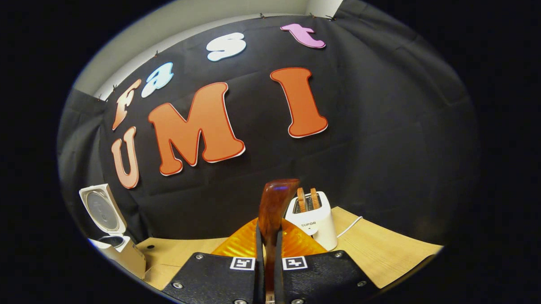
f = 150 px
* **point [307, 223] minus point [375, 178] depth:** -15.4 centimetres
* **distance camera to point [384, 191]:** 39.4 centimetres
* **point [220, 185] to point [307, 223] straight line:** 30.8 centimetres
